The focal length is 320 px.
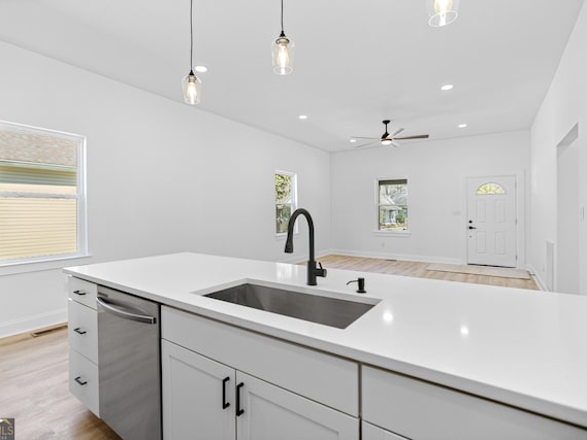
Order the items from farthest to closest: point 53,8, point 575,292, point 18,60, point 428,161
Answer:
point 428,161, point 575,292, point 18,60, point 53,8

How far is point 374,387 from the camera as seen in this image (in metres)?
0.82

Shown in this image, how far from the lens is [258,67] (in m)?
3.68

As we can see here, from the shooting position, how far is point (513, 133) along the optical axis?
682 centimetres

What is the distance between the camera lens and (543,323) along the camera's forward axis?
1006mm

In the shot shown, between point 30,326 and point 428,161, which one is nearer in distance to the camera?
point 30,326

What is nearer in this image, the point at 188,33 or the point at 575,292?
the point at 188,33

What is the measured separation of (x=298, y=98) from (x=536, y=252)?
4.92 m

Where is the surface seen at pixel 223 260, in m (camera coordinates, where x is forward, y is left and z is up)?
(2.23, 0.50, -0.28)

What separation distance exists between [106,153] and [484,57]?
4.45 metres

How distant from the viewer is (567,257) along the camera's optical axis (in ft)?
12.7

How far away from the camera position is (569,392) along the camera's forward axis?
0.64 meters

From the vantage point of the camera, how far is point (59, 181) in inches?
136

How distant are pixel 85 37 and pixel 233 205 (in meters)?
3.25

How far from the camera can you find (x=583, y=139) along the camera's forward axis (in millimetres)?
2777

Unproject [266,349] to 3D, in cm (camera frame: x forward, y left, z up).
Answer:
(101, 9, -41)

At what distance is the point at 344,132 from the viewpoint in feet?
22.0

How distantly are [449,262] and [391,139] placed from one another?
348 cm

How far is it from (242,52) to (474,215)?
20.2 feet

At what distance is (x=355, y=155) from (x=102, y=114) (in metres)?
6.20

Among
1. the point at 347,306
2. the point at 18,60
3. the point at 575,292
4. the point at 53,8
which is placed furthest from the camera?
the point at 575,292

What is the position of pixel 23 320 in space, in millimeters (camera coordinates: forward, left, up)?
(3127, 2752, -1028)

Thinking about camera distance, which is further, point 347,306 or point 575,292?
point 575,292
